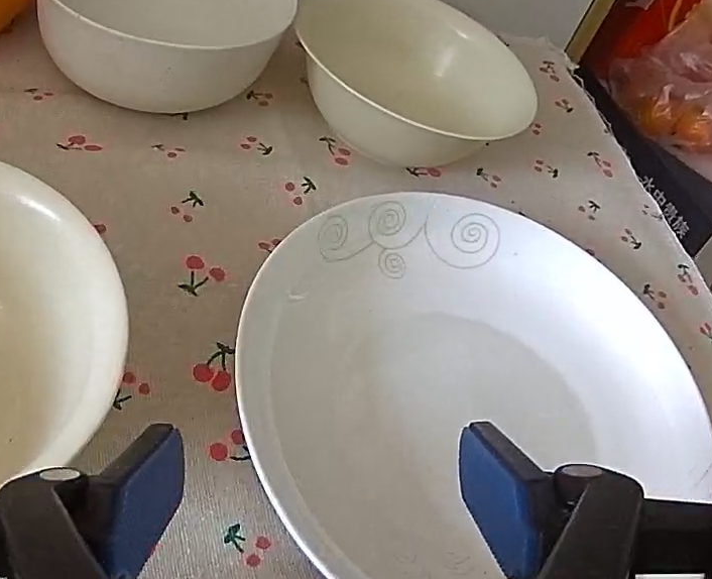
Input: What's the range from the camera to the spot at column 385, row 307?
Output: Roughly 27.4 centimetres
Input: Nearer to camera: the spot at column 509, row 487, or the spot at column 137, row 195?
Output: The spot at column 509, row 487
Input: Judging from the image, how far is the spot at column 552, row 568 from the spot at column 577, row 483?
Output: Roughly 2.8 centimetres
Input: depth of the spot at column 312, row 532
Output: Roughly 18.6 centimetres
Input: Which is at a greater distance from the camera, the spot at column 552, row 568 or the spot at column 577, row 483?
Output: The spot at column 577, row 483
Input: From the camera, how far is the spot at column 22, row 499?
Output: Roughly 8.7 centimetres
